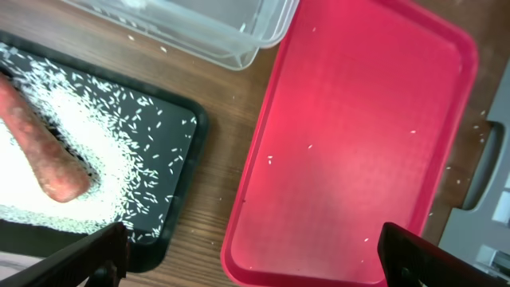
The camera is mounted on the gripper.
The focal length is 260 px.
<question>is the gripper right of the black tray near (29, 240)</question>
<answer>Yes</answer>
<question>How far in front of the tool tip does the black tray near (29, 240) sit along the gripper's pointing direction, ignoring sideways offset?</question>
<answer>About 11.4 centimeters</answer>
